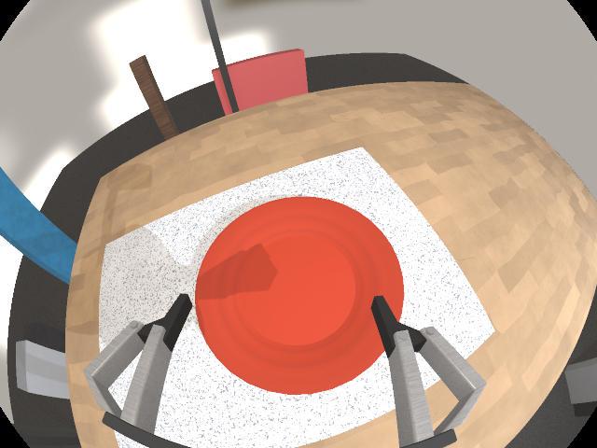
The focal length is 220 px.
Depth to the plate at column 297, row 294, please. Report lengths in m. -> 0.184 m.
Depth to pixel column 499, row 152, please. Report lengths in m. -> 0.281 m.
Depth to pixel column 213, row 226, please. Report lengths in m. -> 0.242 m.
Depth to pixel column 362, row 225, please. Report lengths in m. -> 0.203 m.
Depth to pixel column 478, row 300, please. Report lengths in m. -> 0.156 m.
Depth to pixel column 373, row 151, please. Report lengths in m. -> 0.292 m.
